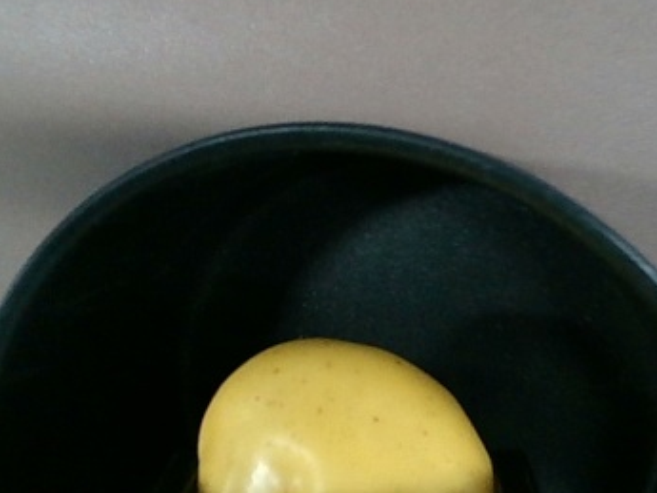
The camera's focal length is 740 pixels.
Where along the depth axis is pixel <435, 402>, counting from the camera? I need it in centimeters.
15 cm
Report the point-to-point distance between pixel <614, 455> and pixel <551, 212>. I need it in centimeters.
9 cm
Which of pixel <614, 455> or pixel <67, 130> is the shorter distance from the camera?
pixel <614, 455>
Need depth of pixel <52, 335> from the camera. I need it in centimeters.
18 cm
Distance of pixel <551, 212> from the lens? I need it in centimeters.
15 cm
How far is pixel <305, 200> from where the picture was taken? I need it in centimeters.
22 cm
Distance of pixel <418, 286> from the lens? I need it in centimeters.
22 cm
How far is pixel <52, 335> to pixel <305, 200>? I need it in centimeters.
8 cm
